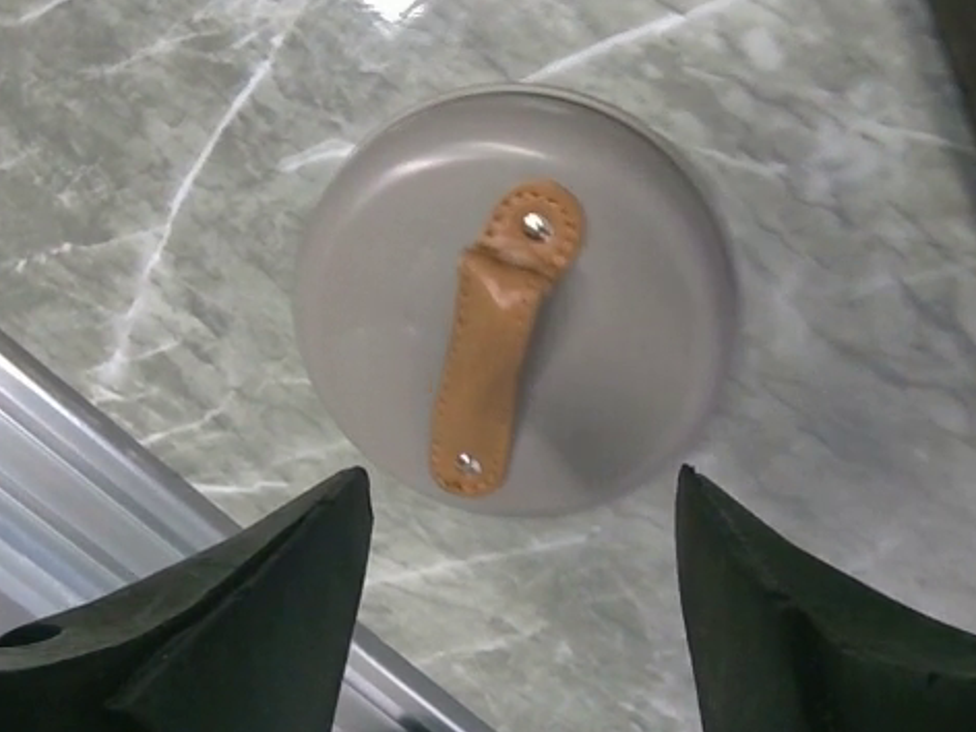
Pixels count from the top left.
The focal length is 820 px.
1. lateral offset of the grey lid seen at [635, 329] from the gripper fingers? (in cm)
Right 2.5 centimetres
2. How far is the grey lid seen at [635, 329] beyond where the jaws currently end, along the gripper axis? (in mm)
Roughly 47 millimetres
